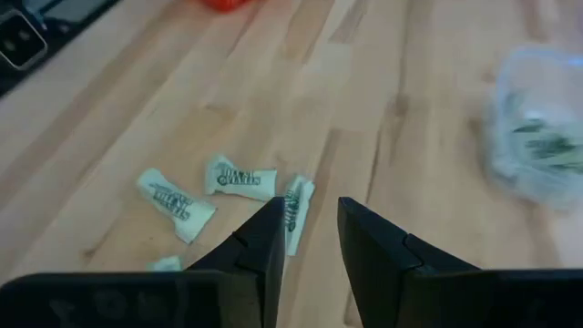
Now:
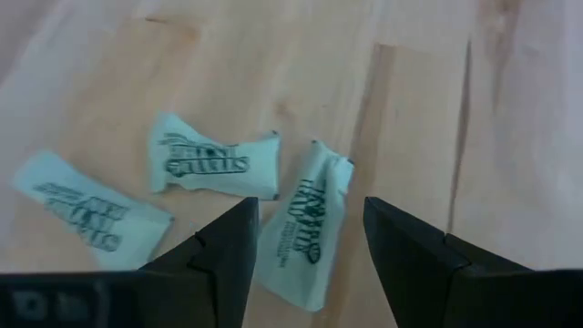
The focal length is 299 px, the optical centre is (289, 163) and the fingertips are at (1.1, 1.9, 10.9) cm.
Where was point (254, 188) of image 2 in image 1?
[262, 193]
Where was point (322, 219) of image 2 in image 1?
[297, 211]
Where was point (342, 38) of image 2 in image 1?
[312, 124]
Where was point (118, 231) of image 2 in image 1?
[189, 211]
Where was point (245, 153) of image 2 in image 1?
[259, 175]
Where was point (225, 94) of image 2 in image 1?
[248, 146]
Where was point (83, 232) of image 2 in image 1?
[171, 208]
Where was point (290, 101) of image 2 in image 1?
[282, 154]
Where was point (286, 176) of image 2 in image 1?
[279, 189]
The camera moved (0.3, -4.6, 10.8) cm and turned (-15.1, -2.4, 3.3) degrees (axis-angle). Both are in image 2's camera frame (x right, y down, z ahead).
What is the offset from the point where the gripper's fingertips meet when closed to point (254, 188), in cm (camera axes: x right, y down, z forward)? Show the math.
In image 1: (262, 193)
Lens distortion: small
With the camera's turn undone = (262, 193) rotated by (15.1, 2.4, -3.3) degrees = (274, 115)
Parallax in y = 115 − 188 = -73 px
Pixels from centre = 115 − 163 = -48 px
Depth = (focal length × move down − pixels from centre × move ahead) / parallax = (299 × (-4.6) − (-48) × 10.8) / (-73) = (-1375.4 − (-518.4)) / (-73) = -857 / (-73) = 11.7 cm
Right of the camera = (x − centre x) × depth / focal length = (254 − 289) × 11.7 / 299 = -1.4 cm
Down from the camera = (y − centre y) × depth / focal length = (188 − 163) × 11.7 / 299 = 1.0 cm
Offset = (right, down, depth) − fingertips = (-1.4, 1.0, 11.7) − (1.1, 1.9, 10.9) = (-2.5, -0.9, 0.8) cm
Would the fingertips close on that exact spot? maybe
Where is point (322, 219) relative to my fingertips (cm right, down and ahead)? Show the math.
In image 1: (297, 211)
Lens distortion: small
With the camera's turn undone = (297, 211) rotated by (15.1, 2.4, -3.3) degrees = (310, 131)
Parallax in y = 131 − 219 = -88 px
Pixels from centre = 131 − 163 = -32 px
Depth = (focal length × move down − pixels from centre × move ahead) / parallax = (299 × (-4.6) − (-32) × 10.8) / (-88) = (-1375.4 − (-345.6)) / (-88) = -1029.8 / (-88) = 11.7 cm
Right of the camera = (x − centre x) × depth / focal length = (322 − 289) × 11.7 / 299 = 1.3 cm
Down from the camera = (y − centre y) × depth / focal length = (219 − 163) × 11.7 / 299 = 2.2 cm
Offset = (right, down, depth) − fingertips = (1.3, 2.2, 11.7) − (1.1, 1.9, 10.9) = (0.2, 0.3, 0.8) cm
Would the fingertips close on that exact spot? maybe
